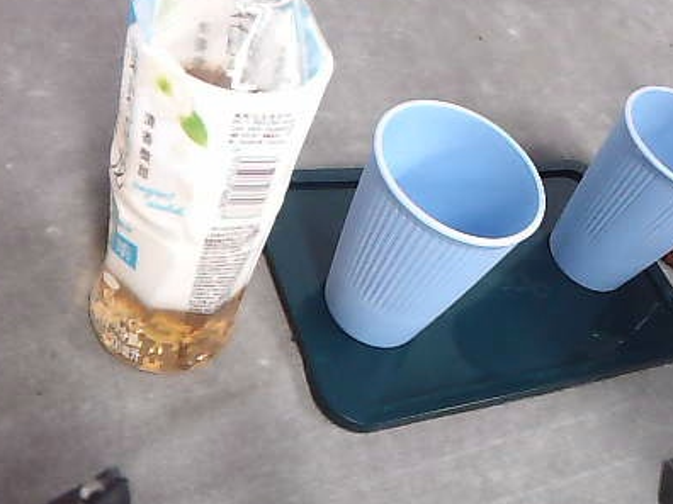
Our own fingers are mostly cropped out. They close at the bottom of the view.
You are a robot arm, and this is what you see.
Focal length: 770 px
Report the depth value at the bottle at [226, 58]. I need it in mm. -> 229 mm
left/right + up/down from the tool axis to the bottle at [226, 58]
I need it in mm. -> left 51 mm, up 58 mm
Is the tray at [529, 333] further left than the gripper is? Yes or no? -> no
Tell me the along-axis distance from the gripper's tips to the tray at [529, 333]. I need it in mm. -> 313 mm
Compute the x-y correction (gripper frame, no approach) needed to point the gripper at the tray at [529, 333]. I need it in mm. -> right 77 mm, down 105 mm
